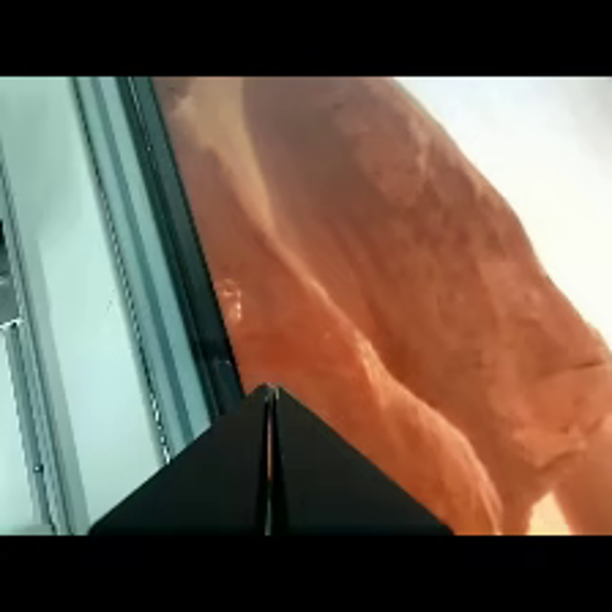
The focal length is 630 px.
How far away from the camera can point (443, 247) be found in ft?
1.427

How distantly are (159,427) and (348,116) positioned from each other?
0.917 feet

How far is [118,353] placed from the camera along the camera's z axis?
496 mm

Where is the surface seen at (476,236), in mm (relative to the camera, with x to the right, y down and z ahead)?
(146, -71, 434)

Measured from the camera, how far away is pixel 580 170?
432 mm

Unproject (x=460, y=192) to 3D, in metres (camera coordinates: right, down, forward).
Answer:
(0.139, -0.104, 0.447)

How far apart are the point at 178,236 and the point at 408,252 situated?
18.0cm

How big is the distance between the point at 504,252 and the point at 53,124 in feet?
1.353

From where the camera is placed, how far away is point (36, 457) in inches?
19.34

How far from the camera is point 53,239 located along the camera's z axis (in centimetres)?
54.4

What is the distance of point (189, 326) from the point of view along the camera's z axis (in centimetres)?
46.0

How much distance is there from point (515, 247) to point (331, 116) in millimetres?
176

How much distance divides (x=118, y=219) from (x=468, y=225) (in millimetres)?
282

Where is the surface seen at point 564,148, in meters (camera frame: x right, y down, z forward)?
(0.208, -0.132, 0.439)

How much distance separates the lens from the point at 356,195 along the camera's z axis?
466 mm

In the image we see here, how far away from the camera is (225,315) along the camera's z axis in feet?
1.532

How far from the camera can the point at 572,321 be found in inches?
15.71

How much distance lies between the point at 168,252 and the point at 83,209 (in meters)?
0.100
